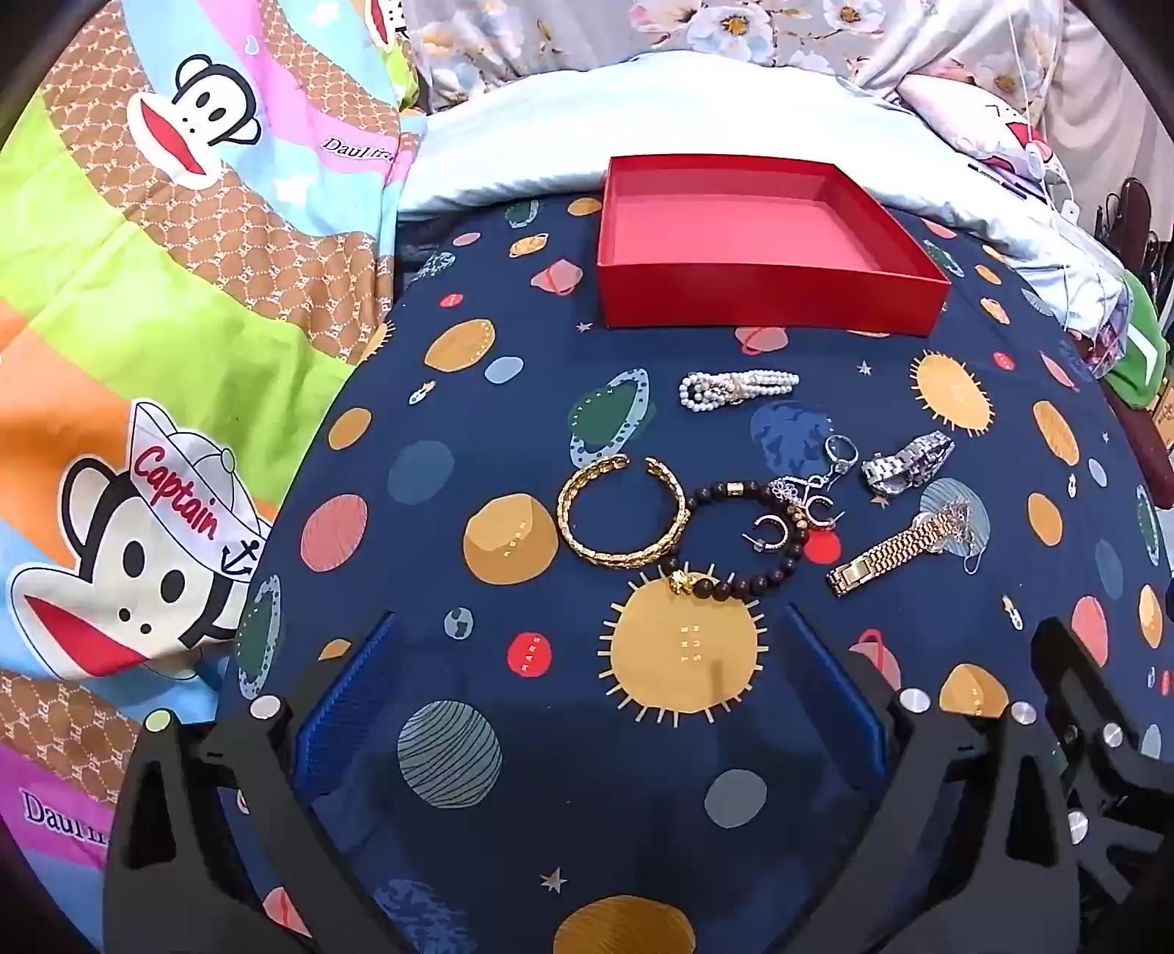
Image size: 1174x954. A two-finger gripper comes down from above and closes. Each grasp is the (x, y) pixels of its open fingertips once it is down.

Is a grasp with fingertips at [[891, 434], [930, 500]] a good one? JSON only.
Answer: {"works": true}

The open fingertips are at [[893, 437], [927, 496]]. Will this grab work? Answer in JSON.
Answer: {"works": true}

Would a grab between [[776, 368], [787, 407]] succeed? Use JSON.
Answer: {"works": true}

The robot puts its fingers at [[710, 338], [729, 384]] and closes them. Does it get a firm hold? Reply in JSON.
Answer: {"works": false, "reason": "finger_hits_object"}

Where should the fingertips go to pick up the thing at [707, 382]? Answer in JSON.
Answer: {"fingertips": [[755, 360], [770, 417]]}

